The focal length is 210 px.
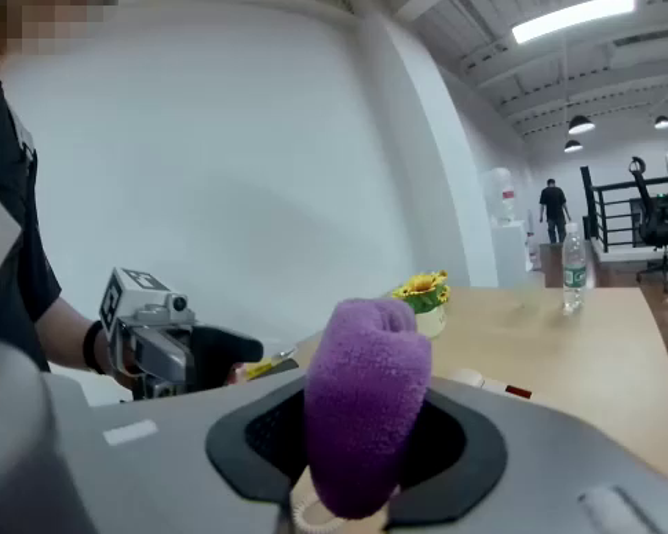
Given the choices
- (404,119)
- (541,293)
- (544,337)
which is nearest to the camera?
(544,337)

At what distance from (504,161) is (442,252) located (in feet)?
11.228

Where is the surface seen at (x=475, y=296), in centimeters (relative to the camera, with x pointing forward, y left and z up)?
(65.5, -51.8, -10.9)

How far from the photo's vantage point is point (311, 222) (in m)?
0.873

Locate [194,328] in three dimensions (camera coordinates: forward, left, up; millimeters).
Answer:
(232, 173, -74)

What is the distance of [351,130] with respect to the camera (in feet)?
3.301

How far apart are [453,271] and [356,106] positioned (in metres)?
1.145

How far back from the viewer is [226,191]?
70.8cm

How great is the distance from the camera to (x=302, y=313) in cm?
82.5

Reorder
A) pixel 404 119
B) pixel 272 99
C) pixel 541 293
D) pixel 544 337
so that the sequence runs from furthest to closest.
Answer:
1. pixel 404 119
2. pixel 272 99
3. pixel 541 293
4. pixel 544 337

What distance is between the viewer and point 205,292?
0.660 m

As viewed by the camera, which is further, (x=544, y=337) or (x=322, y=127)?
(x=322, y=127)

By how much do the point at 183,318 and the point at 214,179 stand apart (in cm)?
64.2

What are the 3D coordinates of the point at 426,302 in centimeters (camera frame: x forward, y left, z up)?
(53.5, -25.4, -9.8)

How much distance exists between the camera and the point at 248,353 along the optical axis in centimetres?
21.3

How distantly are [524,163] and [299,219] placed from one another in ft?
19.030

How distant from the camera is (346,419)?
2.39 inches

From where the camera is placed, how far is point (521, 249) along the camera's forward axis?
1.288 m

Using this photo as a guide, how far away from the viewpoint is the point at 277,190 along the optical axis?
804mm

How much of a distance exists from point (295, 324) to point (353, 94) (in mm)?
1292

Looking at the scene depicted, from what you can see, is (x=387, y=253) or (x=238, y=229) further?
(x=387, y=253)

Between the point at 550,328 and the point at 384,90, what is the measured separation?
1.504 meters

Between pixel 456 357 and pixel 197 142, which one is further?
pixel 197 142
